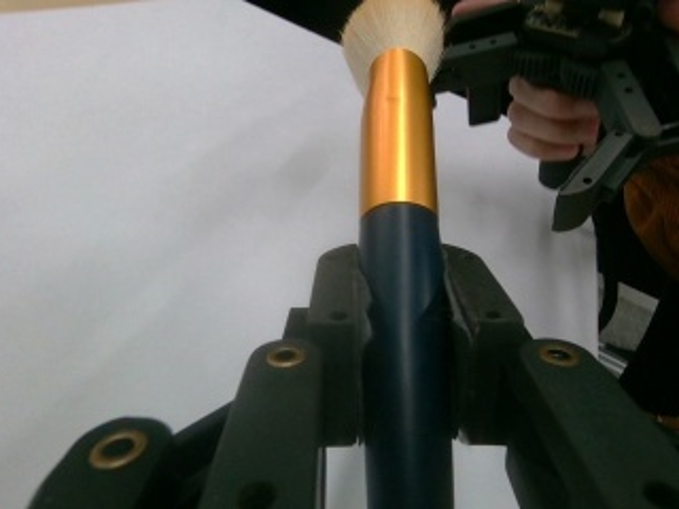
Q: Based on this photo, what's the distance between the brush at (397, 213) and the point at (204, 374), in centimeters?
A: roughly 13.4 centimetres
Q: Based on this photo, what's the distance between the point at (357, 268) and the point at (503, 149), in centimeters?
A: roughly 41.3 centimetres
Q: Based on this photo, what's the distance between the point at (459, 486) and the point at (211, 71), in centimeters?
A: roughly 37.0 centimetres
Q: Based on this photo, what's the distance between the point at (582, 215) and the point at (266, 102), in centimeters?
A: roughly 28.6 centimetres
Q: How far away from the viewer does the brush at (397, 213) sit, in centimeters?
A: roughly 8.3 centimetres
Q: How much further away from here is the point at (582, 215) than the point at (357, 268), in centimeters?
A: roughly 8.3 centimetres
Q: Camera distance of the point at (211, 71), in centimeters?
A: roughly 40.1 centimetres
